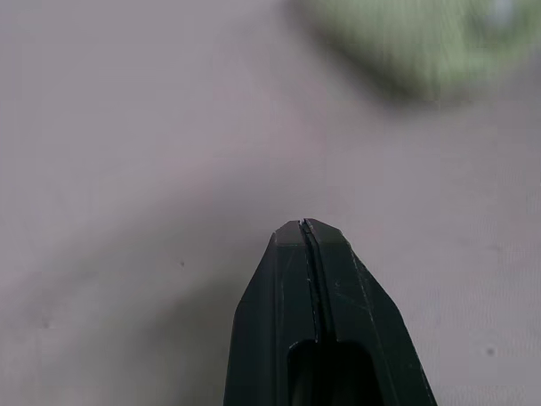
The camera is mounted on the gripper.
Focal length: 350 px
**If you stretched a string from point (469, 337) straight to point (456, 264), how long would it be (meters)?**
That's roughly 0.022 m.

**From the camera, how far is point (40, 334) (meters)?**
Maybe 0.115 m.

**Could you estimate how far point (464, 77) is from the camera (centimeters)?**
I'd estimate 14.6 cm.

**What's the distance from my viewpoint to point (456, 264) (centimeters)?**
Around 10.9 cm.

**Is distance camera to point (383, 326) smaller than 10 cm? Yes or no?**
yes

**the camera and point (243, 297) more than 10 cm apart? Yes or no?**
no

